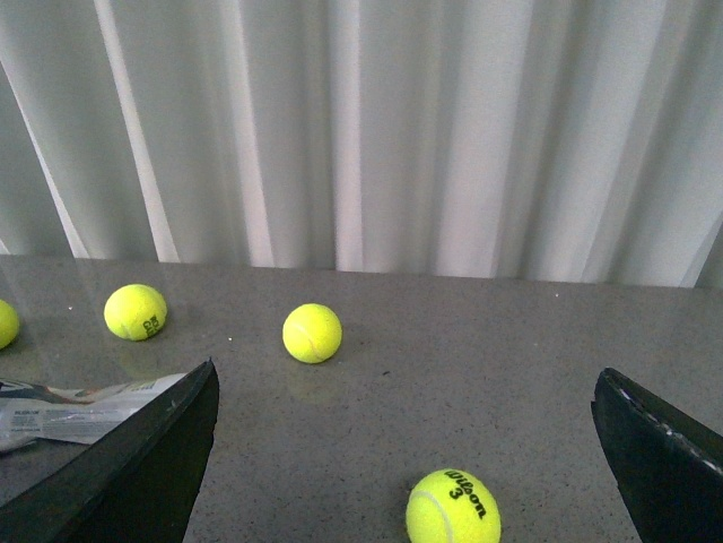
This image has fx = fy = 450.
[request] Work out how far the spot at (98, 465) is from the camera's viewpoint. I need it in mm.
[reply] 67 millimeters
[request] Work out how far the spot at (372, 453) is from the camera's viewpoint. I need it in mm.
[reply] 419 millimeters
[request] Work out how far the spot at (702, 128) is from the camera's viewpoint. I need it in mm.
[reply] 582 millimeters
